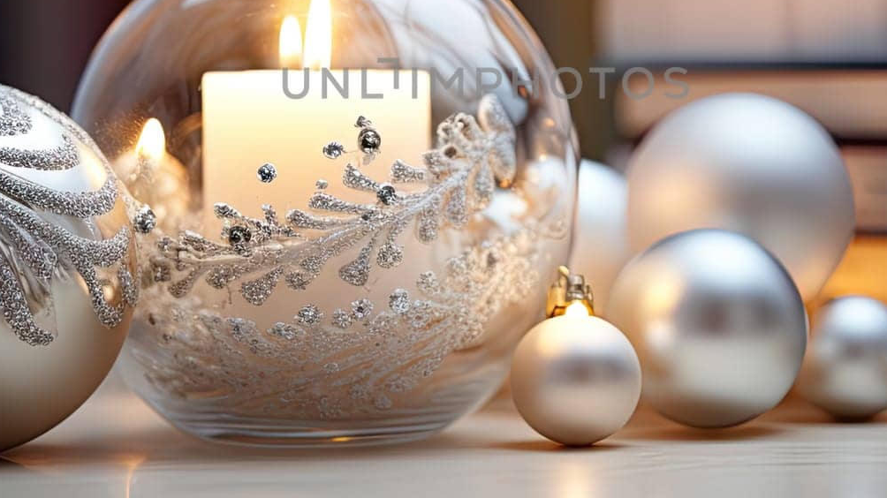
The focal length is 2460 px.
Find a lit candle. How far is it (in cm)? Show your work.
Position in the image: (302, 125)
Opposite edges: (203, 159), (426, 74)
Apparent span = sqrt((426 - 203)^2 + (159 - 74)^2) = 239 px
Actual span: about 6.6 cm
Distance = focal length * actual span / apparent span = 2460 * 6.6 / 239 = 67.9 cm
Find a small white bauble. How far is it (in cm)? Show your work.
Position in the image: (747, 183)
Opposite edges: (637, 149), (854, 215)
Apparent span = sqrt((854 - 637)^2 + (215 - 149)^2) = 227 px
Actual span: about 7.2 cm
Distance = focal length * actual span / apparent span = 2460 * 7.2 / 227 = 78.0 cm
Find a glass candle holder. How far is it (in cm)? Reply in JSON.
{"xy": [331, 193], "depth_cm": 67.6}
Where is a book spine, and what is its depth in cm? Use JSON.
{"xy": [847, 11], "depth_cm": 81.7}
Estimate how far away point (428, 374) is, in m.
0.692
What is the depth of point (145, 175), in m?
0.691
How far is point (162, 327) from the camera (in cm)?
68.8
